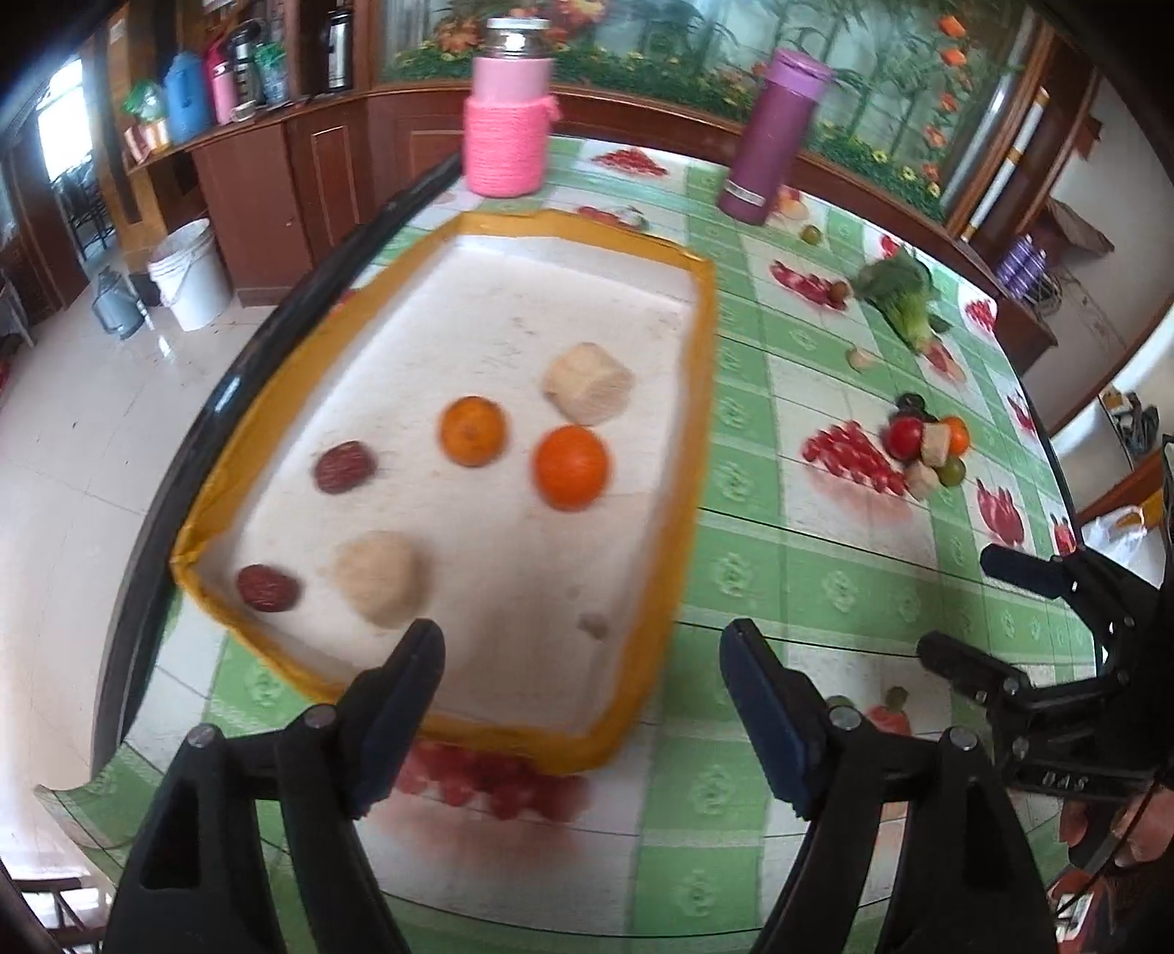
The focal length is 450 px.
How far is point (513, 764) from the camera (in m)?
0.150
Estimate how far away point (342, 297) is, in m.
0.251
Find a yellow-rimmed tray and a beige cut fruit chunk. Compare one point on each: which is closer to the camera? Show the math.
Yellow-rimmed tray: at (486, 299), depth: about 26.4 cm
Beige cut fruit chunk: at (588, 385), depth: about 20.2 cm
Compare the depths: 20.2 < 26.4
Closer to the camera: beige cut fruit chunk
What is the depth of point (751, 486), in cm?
22.8
